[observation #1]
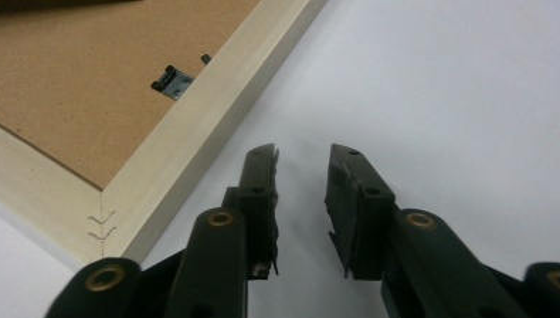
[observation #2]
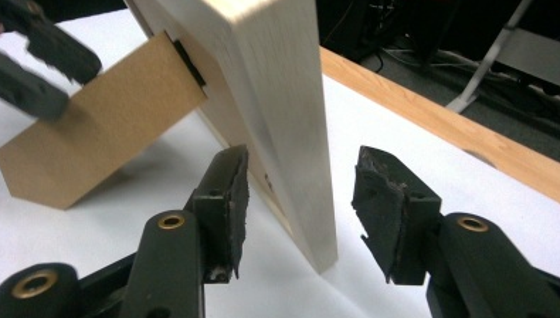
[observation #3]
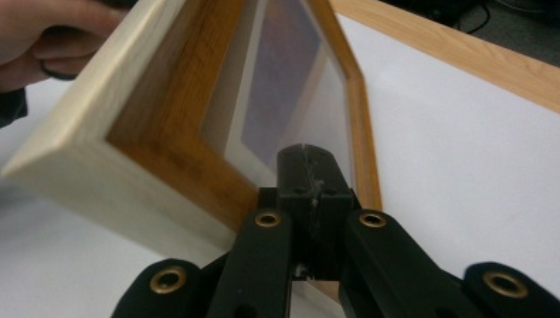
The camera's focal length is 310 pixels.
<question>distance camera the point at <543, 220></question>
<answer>22.2 centimeters</answer>
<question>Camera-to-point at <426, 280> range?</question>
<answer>5.5 centimeters</answer>
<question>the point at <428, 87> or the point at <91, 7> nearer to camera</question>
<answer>The point at <91, 7></answer>
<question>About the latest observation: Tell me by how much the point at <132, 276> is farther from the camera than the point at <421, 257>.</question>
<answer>16.4 centimeters</answer>
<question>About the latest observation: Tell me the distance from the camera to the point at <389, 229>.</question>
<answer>7.0 centimeters</answer>
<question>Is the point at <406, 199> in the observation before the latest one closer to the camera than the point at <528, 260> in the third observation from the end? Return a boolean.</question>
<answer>True</answer>
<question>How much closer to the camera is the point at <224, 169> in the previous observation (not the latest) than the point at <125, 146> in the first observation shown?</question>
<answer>4.4 centimeters</answer>
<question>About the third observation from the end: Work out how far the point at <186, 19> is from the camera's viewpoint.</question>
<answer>16.0 centimeters</answer>
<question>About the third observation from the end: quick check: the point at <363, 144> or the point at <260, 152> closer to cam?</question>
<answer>The point at <260, 152></answer>
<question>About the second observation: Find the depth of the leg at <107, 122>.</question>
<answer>19.3 centimeters</answer>
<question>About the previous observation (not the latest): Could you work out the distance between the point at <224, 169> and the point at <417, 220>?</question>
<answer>5.0 centimeters</answer>
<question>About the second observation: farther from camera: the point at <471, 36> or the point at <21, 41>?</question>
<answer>The point at <471, 36></answer>
